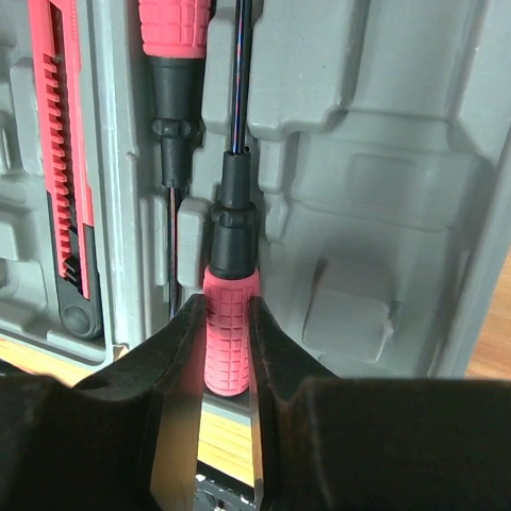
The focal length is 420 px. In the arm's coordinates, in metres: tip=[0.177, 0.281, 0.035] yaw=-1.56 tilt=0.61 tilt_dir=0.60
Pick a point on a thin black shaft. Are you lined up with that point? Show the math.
Thin black shaft: pixel (241, 73)
Spot straight below the gripper: (228, 307)
Gap right in the picture ≈ 0.004 m
Gap up in the picture ≈ 0.077 m
Picture right, in the arm's axes = (cos(yaw), sin(yaw)) = (cos(-1.56), sin(-1.56)) = (0.011, -1.000)
Picture up, in the arm's axes = (-sin(yaw), cos(yaw)) = (1.000, 0.011)
Move = gap right × picture right + gap up × picture up = 0.004 × (0.011, -1.000) + 0.077 × (1.000, 0.011) = (0.077, -0.003) m
Target = tip + move = (0.177, 0.281) + (0.077, -0.003) = (0.254, 0.278) m
Distance to move = √(0.077² + (-0.003)²) = 0.077 m
Lined up (within 0.02 m)? 0.077 ≥ 0.02, so no
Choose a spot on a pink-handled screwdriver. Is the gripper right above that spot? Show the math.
Pink-handled screwdriver: pixel (175, 26)
Spot straight below the gripper: (228, 307)
Gap right in the picture ≈ -0.015 m
Gap up in the picture ≈ 0.090 m
Picture right, in the arm's axes = (cos(yaw), sin(yaw)) = (cos(-1.56), sin(-1.56)) = (0.011, -1.000)
Picture up, in the arm's axes = (-sin(yaw), cos(yaw)) = (1.000, 0.011)
Move = gap right × picture right + gap up × picture up = -0.015 × (0.011, -1.000) + 0.090 × (1.000, 0.011) = (0.090, 0.016) m
Target = tip + move = (0.177, 0.281) + (0.090, 0.016) = (0.267, 0.297) m
Distance to move = √(0.090² + 0.016²) = 0.091 m
Lined up (within 0.02 m)? 0.091 ≥ 0.02, so no
